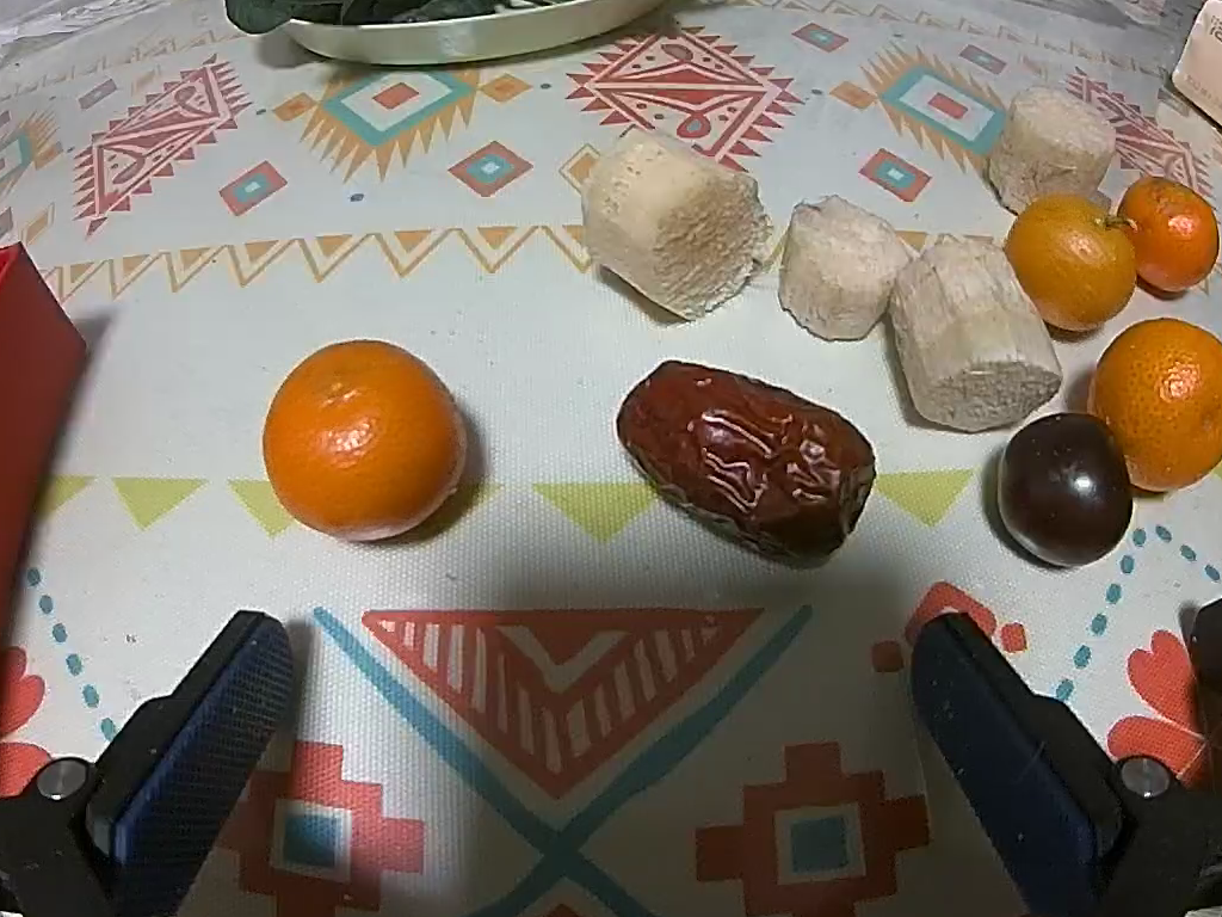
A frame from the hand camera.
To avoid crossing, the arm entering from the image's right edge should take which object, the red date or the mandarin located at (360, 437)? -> the red date
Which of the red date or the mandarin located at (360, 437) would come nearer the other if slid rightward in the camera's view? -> the mandarin
